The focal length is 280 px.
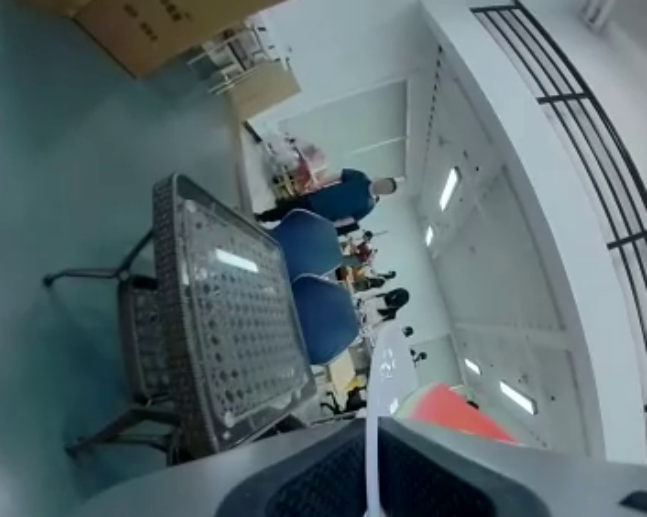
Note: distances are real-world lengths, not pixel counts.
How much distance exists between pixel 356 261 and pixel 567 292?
424.5cm

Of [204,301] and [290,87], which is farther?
[290,87]

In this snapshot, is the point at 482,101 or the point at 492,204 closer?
the point at 482,101

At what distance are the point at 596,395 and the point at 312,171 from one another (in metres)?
4.351

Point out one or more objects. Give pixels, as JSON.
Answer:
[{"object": "plate", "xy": [376, 406]}, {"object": "watermelon", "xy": [451, 409]}]

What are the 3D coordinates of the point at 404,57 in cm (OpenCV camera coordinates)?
(100.8, -277.9, 327.8)

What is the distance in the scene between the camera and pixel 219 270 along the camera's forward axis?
0.703 meters

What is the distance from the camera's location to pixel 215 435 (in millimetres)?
448

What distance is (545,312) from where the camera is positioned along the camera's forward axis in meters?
2.364

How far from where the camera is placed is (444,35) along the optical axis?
2.327 m

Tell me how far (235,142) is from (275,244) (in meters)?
2.426

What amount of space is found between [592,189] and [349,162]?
4297 millimetres

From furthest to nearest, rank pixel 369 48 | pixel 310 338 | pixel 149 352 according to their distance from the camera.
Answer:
pixel 369 48
pixel 310 338
pixel 149 352

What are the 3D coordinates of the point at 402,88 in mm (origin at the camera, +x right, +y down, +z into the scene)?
(1142, -2661, 3868)

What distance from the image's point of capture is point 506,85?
6.486 feet

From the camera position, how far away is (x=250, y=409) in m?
0.590

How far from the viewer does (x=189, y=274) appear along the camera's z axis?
22.81 inches

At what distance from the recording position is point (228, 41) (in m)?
2.119
